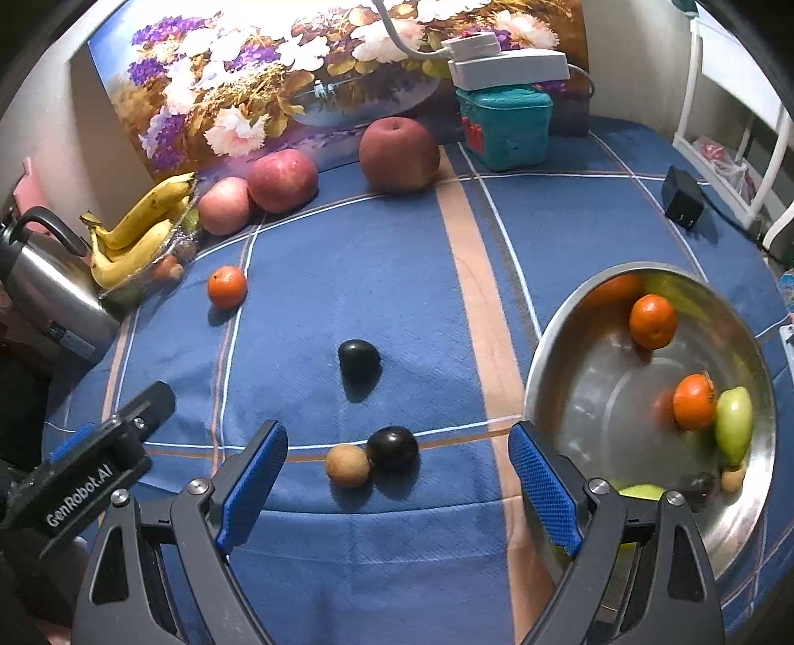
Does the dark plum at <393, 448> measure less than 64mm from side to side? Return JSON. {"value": true}
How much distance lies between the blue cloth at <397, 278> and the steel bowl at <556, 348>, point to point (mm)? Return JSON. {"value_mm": 125}
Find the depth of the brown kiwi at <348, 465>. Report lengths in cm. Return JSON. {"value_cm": 15.6}
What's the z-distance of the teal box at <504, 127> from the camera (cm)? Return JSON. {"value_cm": 21.7}
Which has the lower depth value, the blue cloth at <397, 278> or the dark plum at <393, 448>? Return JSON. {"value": "dark plum"}
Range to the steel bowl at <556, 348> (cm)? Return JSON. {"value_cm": 15.0}
